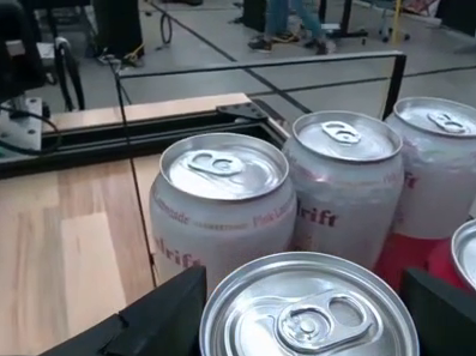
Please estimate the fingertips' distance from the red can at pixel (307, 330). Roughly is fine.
2 cm
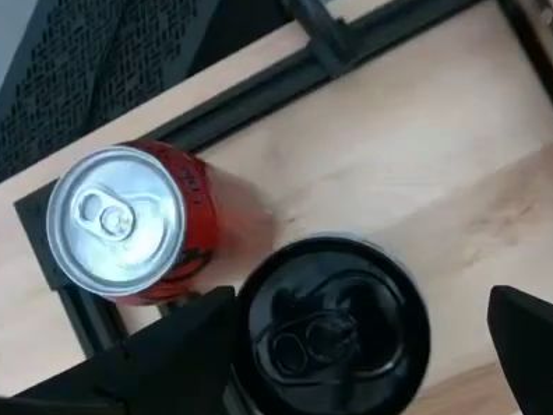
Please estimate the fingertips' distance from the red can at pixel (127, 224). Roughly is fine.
12 cm
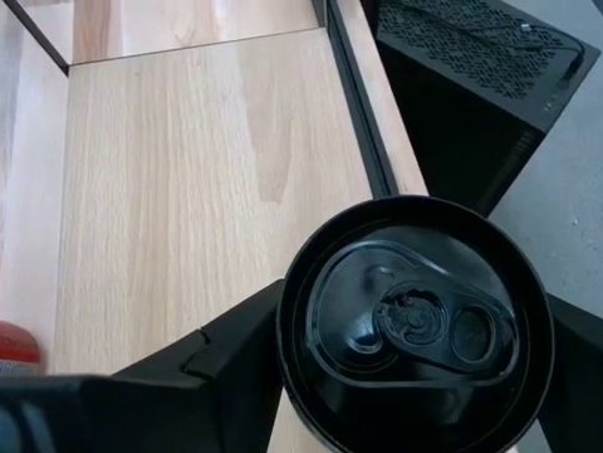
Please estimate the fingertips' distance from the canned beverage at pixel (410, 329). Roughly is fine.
4 cm
